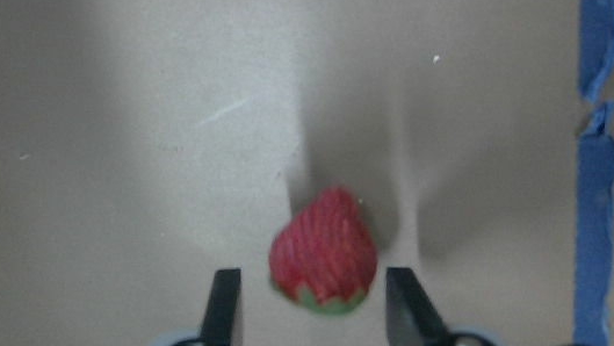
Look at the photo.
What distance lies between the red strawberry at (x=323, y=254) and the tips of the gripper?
The distance separating the red strawberry at (x=323, y=254) from the fingertips is 2.2 cm.
